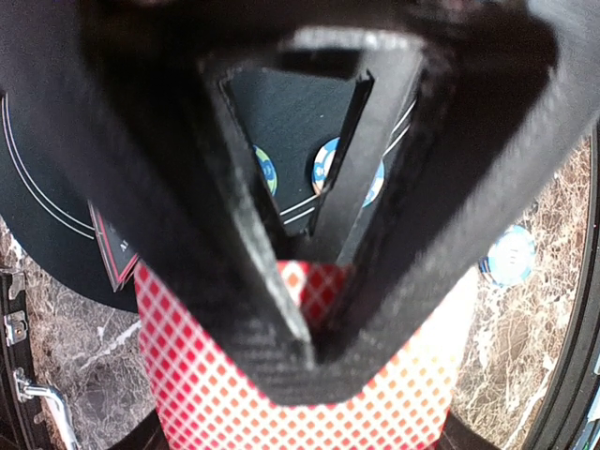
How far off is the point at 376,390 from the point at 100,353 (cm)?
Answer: Approximately 23.0 cm
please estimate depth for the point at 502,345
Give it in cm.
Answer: Approximately 18.4 cm
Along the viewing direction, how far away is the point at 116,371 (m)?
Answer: Approximately 0.203 m
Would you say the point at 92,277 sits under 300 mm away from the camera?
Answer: Yep
